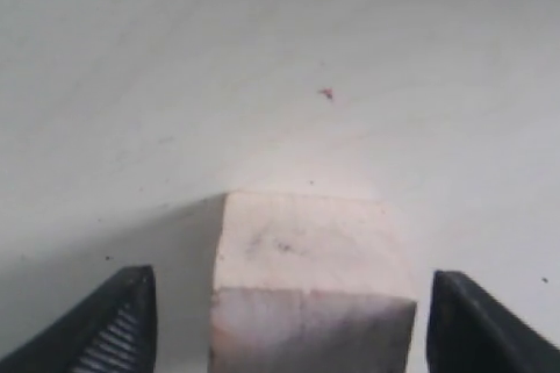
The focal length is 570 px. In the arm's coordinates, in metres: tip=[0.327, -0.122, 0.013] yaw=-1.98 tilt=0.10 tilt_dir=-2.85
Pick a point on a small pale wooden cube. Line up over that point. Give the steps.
Small pale wooden cube: at (314, 301)
Going straight down, the gripper lands at: (300, 311)
Error right in the image ≈ 0.002 m
Error up in the image ≈ 0.012 m
Image right, in the arm's axes = (cos(yaw), sin(yaw)) = (cos(-1.98), sin(-1.98)) = (-0.398, -0.917)
Image up, in the arm's axes = (-sin(yaw), cos(yaw)) = (0.917, -0.398)
Move = error right × image right + error up × image up = 0.002 × (-0.398, -0.917) + 0.012 × (0.917, -0.398) = (0.010, -0.007) m
New position = tip + move = (0.327, -0.122) + (0.010, -0.007) = (0.337, -0.129) m
Length of the move = √(0.010² + (-0.007)²) = 0.012 m
Lined up to begin with (within 0.02 m)? 0.012 < 0.02, so yes
